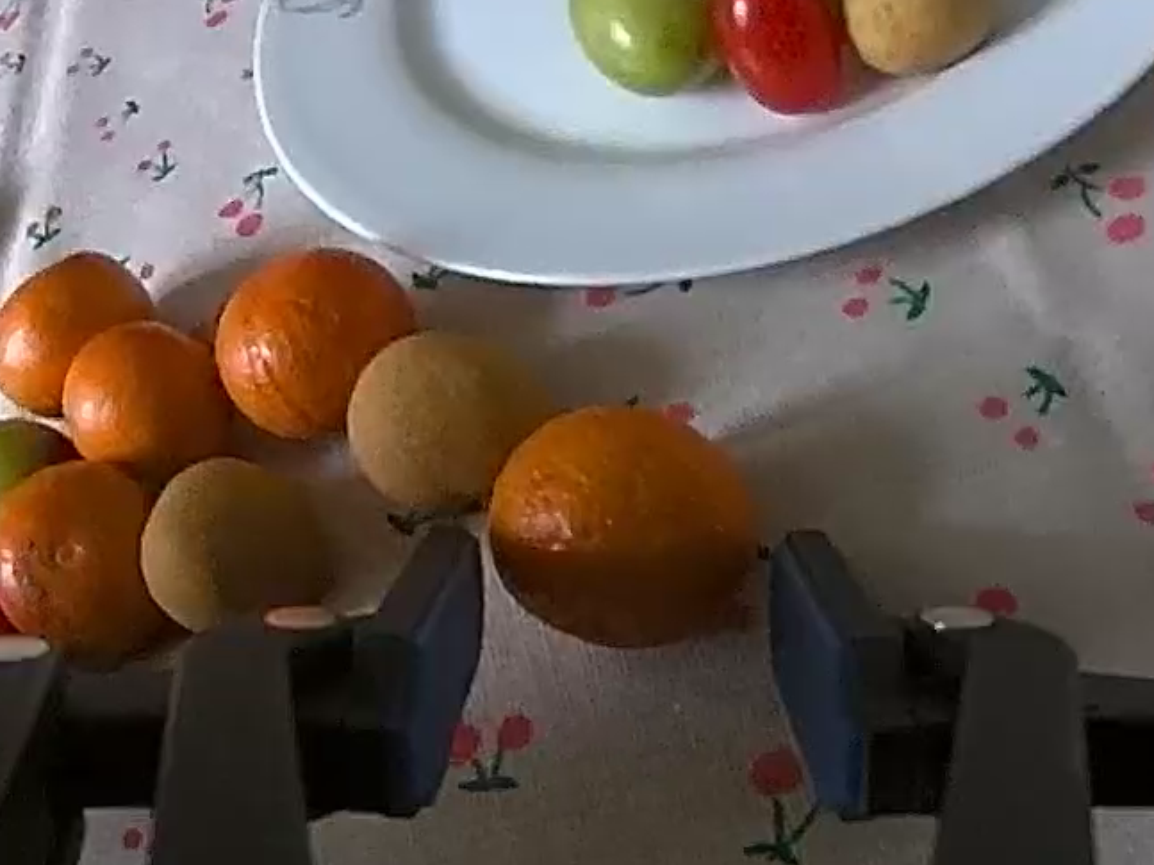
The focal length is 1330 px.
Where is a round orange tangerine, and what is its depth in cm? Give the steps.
Position in the image: (623, 523)
Opposite edges: (626, 403), (626, 648)
Size in the image = 648 - 403 = 245 px
Real size ~ 3.1 cm
Depth = focal length * real size / size in the image = 1330 * 3.1 / 245 = 16.8 cm
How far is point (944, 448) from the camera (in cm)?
17.9
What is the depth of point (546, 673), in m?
0.177
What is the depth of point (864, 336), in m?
0.196
